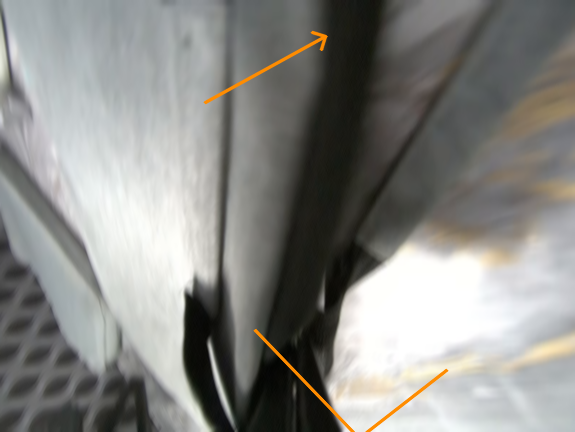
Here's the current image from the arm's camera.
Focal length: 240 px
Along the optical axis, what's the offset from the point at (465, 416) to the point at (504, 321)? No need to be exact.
-1 inch.
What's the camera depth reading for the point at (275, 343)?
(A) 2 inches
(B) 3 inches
(B)
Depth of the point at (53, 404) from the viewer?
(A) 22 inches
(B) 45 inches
(A)
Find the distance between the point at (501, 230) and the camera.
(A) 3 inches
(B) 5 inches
(A)
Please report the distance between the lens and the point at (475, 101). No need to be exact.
3 inches.
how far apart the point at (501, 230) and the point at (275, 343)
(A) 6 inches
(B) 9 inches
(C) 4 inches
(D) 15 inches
(C)
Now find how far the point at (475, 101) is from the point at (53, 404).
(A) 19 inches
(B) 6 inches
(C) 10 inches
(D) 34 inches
(D)
